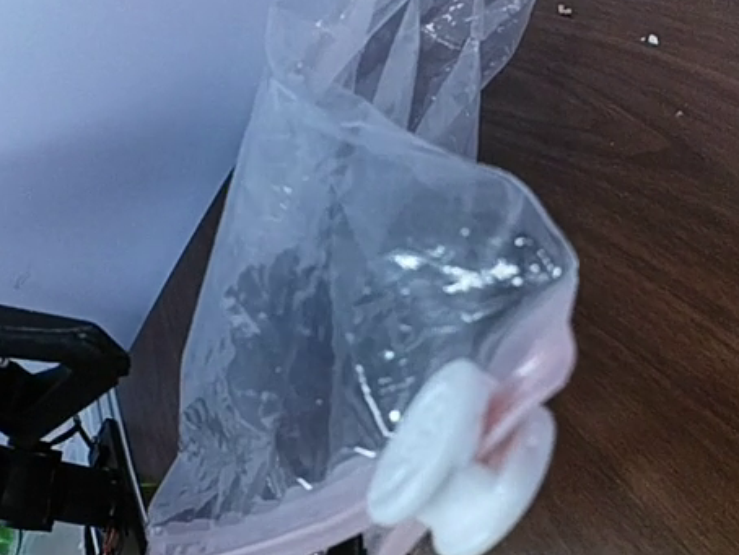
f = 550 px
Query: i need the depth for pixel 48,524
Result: Roughly 0.418 meters
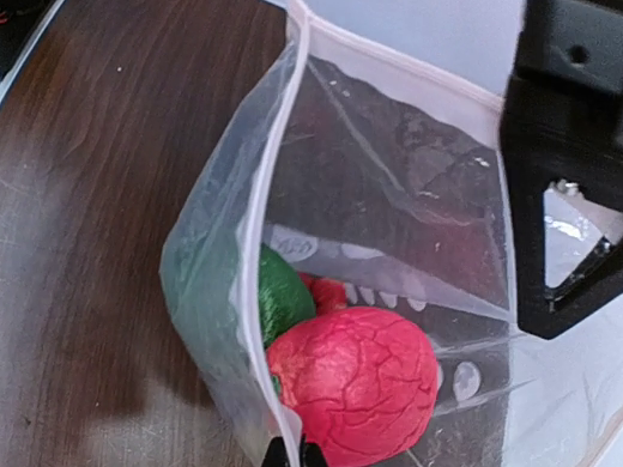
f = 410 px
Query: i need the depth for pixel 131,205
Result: Roughly 0.340 meters
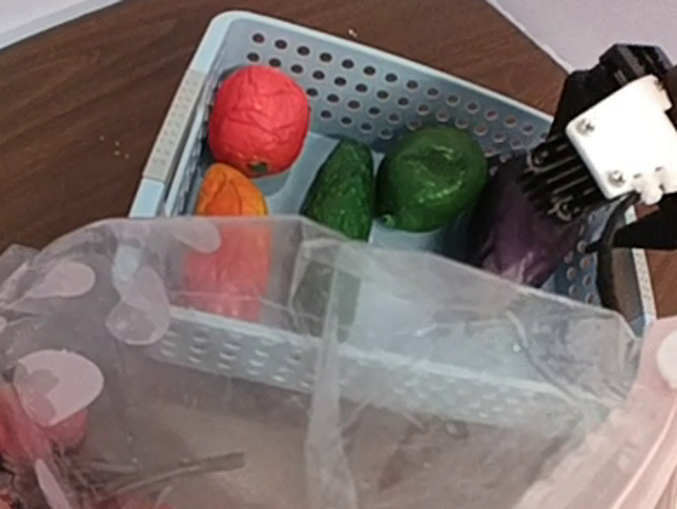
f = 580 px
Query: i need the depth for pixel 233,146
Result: Roughly 0.339 meters
